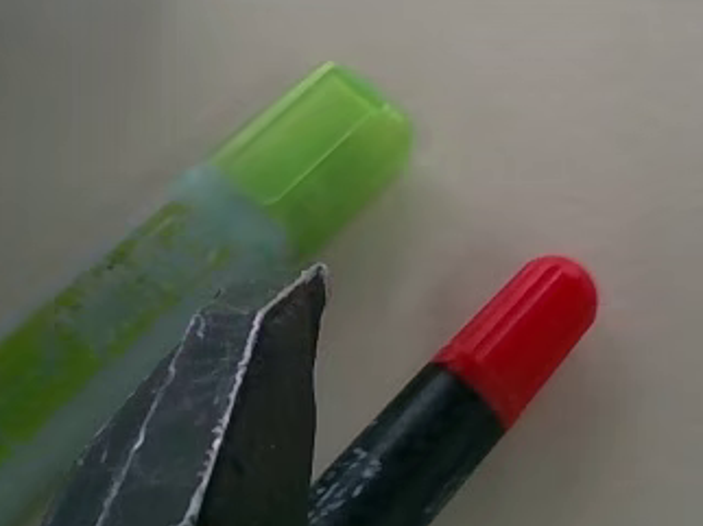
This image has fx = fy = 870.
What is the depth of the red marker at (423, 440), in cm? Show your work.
Actual size ≈ 1.8 cm
Edge pixels: (384, 408), (466, 477)
Apparent size = √((466 − 384)² + (477 − 408)²) = 107 px
Depth = focal length × actual size / apparent size = 870 × 1.8 / 107 = 14.6 cm
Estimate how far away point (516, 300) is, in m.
0.153
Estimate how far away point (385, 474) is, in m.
0.137
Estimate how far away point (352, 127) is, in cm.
16.8
